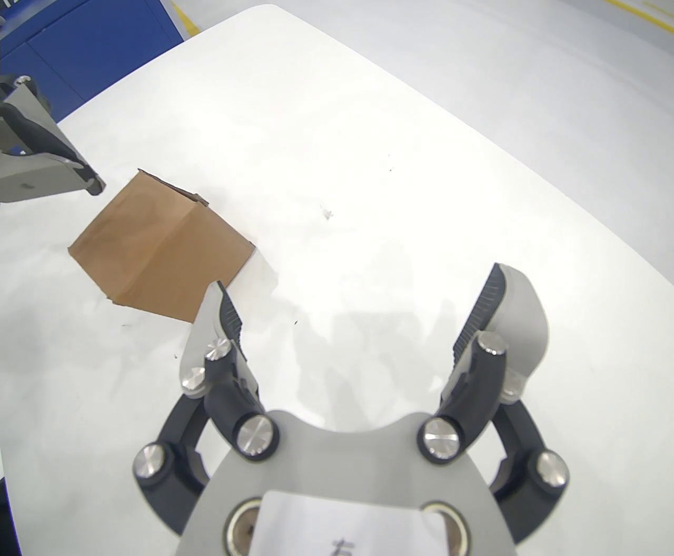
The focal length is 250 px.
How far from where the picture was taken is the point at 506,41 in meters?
1.403

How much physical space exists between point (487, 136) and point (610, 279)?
120.8cm

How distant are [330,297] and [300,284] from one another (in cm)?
3.0

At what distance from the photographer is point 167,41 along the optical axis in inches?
23.65

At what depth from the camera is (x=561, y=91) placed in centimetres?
119.3

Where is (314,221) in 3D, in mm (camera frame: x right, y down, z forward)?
(-28, -39, 244)

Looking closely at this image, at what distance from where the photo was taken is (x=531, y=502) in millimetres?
50

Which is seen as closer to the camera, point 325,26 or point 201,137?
point 201,137

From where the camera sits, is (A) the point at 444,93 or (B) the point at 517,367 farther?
(A) the point at 444,93

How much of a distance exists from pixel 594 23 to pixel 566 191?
59.05 inches

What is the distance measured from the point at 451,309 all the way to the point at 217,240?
0.187m

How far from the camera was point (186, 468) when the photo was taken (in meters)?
0.061

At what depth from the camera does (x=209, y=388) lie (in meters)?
0.068

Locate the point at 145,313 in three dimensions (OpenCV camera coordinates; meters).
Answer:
(-0.192, 0.050, 0.229)

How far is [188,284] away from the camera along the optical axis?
0.179m

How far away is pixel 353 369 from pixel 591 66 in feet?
6.762

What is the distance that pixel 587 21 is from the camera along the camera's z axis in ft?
4.618

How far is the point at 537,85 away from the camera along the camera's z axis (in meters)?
1.230

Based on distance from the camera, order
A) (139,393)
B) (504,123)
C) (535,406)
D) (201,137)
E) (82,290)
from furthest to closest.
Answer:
(504,123), (201,137), (82,290), (139,393), (535,406)

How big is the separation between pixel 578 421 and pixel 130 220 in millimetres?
329

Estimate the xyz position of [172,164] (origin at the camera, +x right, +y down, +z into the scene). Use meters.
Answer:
(-0.219, -0.125, 0.307)

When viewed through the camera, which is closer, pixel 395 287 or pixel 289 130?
pixel 395 287

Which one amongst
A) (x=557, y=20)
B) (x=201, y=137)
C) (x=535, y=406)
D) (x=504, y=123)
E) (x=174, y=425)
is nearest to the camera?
(x=174, y=425)
